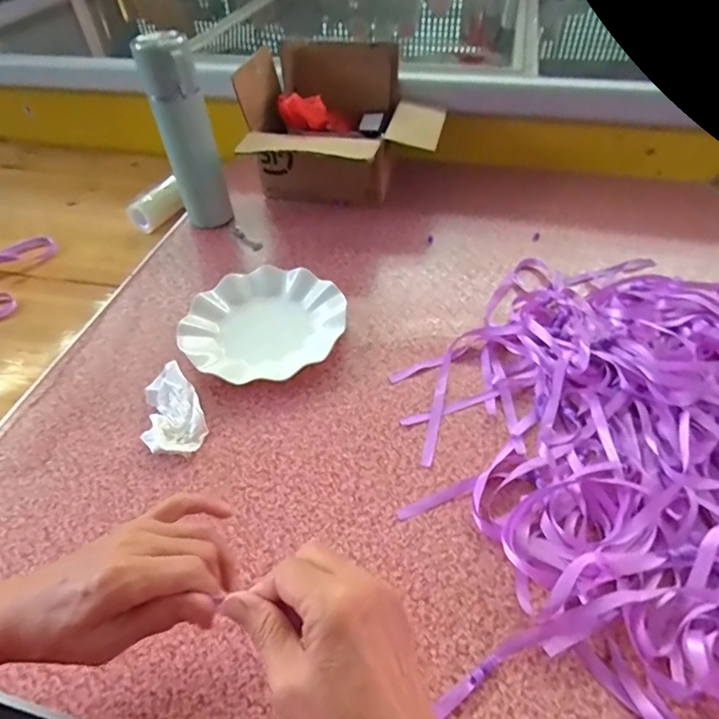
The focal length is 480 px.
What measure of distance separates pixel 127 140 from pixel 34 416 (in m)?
0.833

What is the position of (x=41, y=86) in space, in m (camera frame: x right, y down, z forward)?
(-0.591, -0.508, 0.900)

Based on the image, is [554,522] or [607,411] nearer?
[554,522]

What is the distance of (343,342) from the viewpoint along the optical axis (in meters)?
0.555

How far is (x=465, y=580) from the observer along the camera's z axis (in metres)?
0.380

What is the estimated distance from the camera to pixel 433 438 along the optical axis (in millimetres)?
467

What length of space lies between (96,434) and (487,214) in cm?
57.9

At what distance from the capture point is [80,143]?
1.052m

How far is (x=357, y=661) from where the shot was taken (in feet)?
0.783

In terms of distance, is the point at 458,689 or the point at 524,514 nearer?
the point at 458,689

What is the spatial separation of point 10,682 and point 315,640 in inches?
10.36

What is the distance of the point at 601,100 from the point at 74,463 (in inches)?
30.83

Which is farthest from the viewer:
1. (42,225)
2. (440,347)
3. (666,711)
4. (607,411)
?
(42,225)

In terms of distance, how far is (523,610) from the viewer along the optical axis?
0.365 m

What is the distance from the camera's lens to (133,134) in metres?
1.085

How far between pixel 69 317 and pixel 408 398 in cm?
51.4

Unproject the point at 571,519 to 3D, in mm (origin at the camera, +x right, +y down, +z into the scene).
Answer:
(178, 134, 406)

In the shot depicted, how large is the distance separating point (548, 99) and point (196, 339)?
1.894 feet

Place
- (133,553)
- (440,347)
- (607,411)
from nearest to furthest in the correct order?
(133,553) → (607,411) → (440,347)

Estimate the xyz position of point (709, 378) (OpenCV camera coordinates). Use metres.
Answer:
(0.321, 0.017, 0.444)

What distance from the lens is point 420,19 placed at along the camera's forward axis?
167.1cm

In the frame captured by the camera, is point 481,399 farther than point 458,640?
Yes

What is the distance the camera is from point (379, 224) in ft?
2.283
